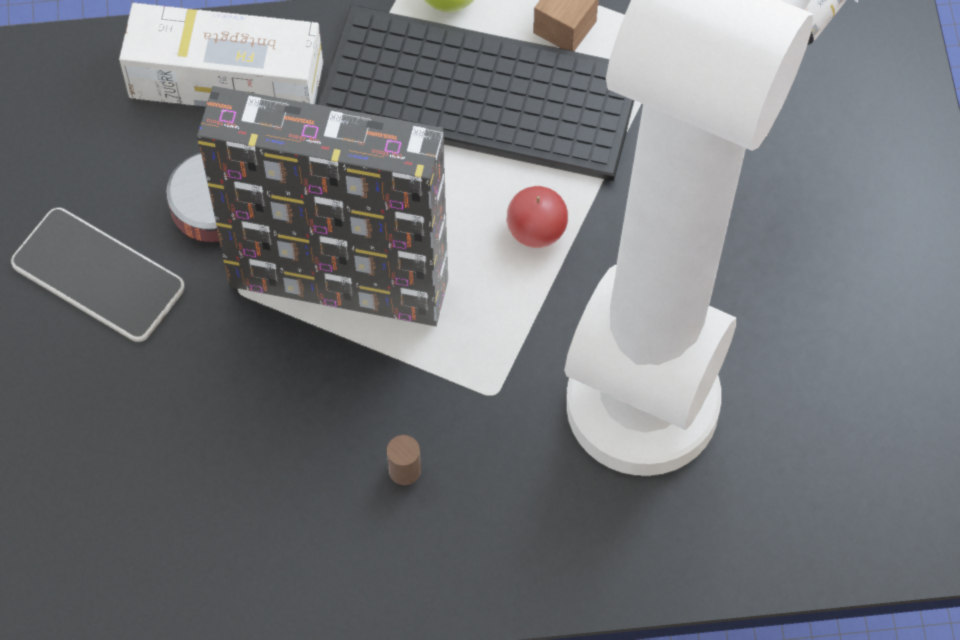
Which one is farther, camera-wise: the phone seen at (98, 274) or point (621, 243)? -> The phone seen at (98, 274)
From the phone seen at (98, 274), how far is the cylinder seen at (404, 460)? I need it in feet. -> 1.2 feet
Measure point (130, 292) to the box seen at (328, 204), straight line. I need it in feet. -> 0.9 feet
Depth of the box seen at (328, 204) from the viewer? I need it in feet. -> 6.8 feet
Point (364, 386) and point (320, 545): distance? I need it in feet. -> 0.5 feet
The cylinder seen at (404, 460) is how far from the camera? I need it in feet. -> 7.0 feet
